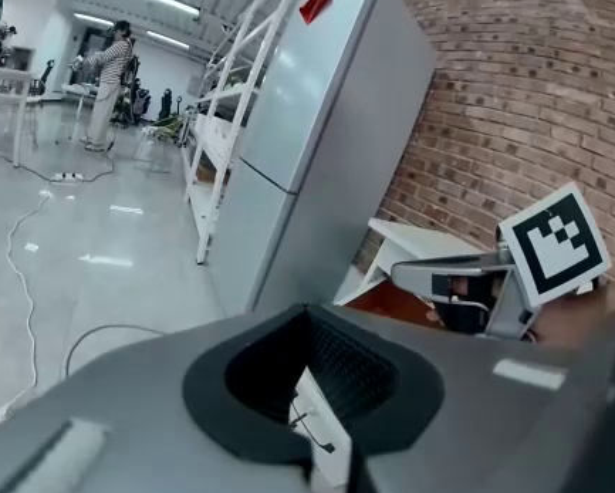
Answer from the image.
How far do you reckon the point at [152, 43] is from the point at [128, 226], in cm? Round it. 462 cm.
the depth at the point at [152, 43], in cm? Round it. 251 cm.
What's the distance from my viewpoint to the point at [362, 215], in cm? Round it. 92 cm.
